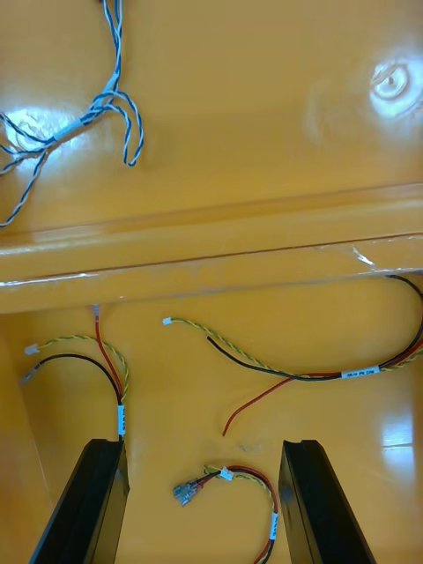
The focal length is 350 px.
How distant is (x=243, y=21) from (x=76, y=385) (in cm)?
24.8

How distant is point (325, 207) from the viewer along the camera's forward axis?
0.15 meters

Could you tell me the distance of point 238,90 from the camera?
19.4 centimetres

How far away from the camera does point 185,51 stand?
7.54 inches

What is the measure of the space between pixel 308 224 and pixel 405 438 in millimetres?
186

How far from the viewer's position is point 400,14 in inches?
7.14

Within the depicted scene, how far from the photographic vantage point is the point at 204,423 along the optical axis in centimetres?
24.4

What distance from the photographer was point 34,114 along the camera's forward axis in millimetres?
205

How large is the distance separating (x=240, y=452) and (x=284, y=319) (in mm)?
104

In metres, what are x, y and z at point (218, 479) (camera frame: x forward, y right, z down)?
(0.254, 0.010, 0.146)

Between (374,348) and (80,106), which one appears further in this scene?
(374,348)

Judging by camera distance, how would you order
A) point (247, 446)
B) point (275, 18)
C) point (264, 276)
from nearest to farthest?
1. point (264, 276)
2. point (275, 18)
3. point (247, 446)

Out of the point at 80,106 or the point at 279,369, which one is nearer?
the point at 80,106

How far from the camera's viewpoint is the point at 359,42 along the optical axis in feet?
0.61

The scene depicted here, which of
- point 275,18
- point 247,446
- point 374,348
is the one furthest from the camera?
point 247,446

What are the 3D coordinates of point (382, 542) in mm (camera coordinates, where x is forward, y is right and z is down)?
(258, 134, 195)

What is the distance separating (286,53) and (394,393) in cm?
22.0

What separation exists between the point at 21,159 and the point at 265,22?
16.1 cm

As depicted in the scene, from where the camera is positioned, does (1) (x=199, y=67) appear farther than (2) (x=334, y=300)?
No

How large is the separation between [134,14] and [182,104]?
0.05 metres

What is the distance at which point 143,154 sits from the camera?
206 millimetres

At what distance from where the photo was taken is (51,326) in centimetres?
23.5

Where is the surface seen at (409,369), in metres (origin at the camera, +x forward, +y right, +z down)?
(0.226, 0.134, 0.058)
